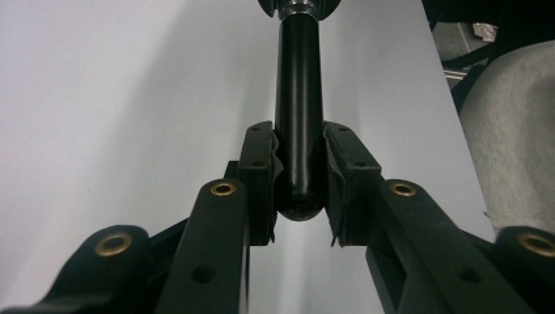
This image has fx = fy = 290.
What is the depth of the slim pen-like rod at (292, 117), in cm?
11.1
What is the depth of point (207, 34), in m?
0.24
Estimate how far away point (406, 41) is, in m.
0.25
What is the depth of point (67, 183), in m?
0.15
